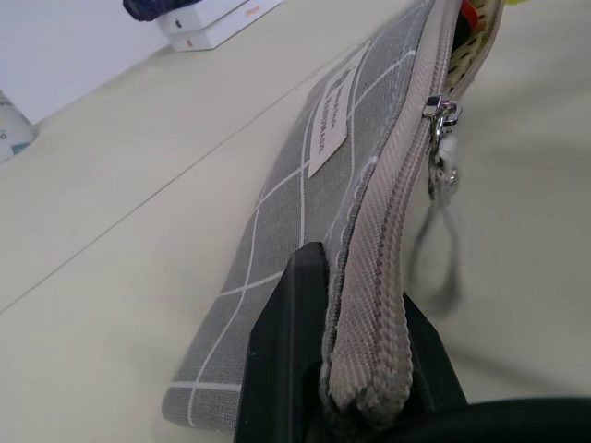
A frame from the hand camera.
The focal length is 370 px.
What is the depth value of the grid pouch seen at x=369, y=184, in centimetres?
7.4 cm
What's the depth of the surface at x=314, y=283 in this frame, in centimetres?
7.2 cm
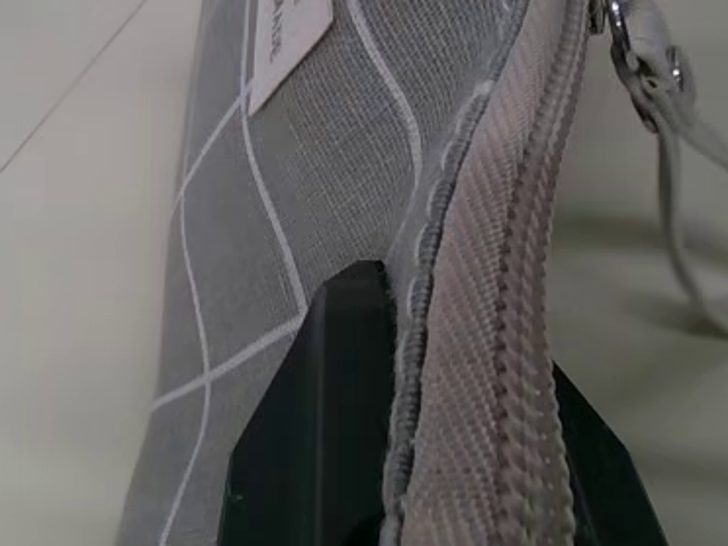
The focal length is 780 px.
What is the depth value of the grid pouch seen at x=288, y=139, in centimetres?
12.9 cm
What's the depth of the surface at x=259, y=294 in this frame, in centimetres?
12.8 cm
